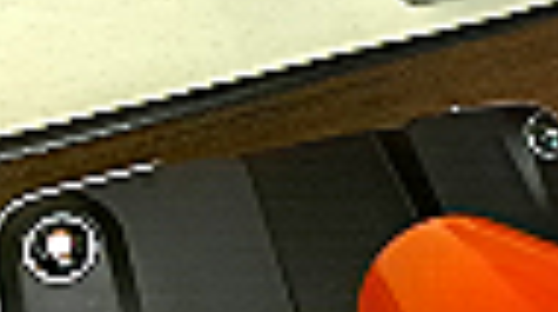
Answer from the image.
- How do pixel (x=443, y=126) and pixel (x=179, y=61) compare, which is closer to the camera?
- pixel (x=443, y=126)
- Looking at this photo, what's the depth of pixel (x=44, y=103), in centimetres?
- 78.1 cm
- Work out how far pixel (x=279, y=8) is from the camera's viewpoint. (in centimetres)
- 83.7 cm
